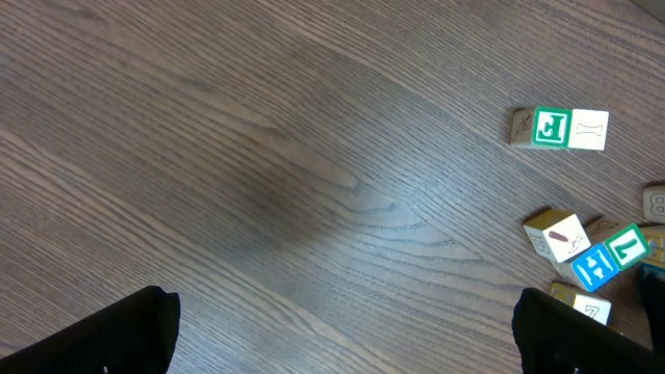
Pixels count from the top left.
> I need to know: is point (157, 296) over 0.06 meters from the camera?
Yes.
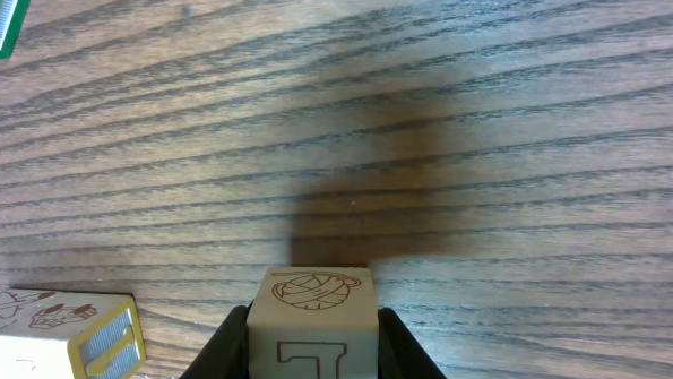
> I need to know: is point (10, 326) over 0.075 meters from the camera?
Yes.
